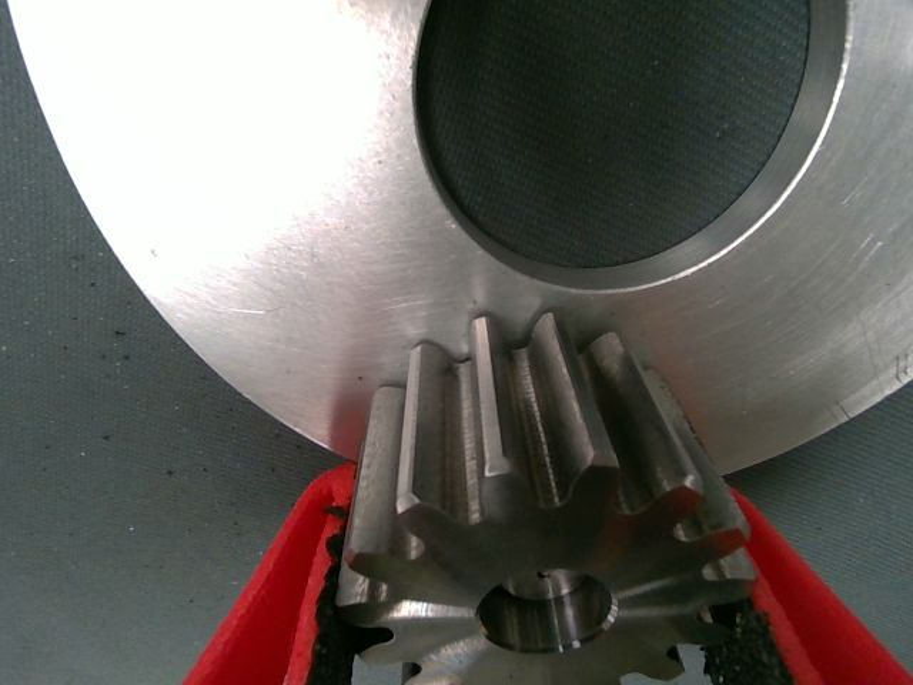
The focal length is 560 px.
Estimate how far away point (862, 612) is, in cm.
14.3
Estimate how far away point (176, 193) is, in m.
0.069
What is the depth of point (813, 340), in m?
0.083
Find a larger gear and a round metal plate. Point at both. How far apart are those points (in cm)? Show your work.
Larger gear: pixel (547, 528), depth: about 6.0 cm
Round metal plate: pixel (238, 143), depth: about 6.4 cm
Difference across the image: about 5.6 cm
Depth difference = 6.4 - 6.0 = 0.4 cm
Distance = sqrt(difference across the image^2 + depth difference^2) = sqrt(5.6^2 + 0.4^2) = 5.6 cm
